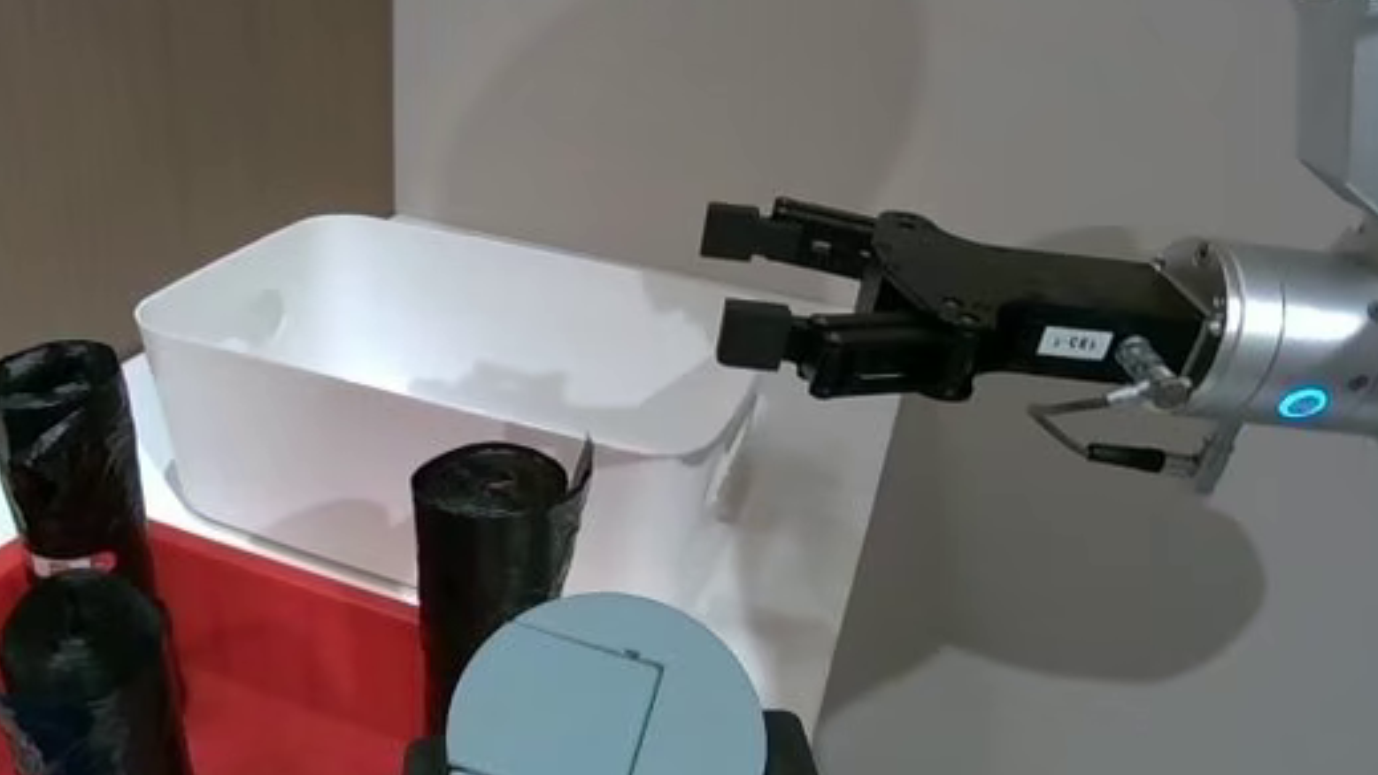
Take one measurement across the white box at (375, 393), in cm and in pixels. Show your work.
Physical span ≈ 28.3 cm
Endpoints: (143, 343), (725, 469)
Span in the image = sqrt((725 - 143)^2 + (469 - 343)^2) = 595 px
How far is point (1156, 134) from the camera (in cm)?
76.2
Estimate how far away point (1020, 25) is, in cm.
76.3
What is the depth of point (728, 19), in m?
0.83
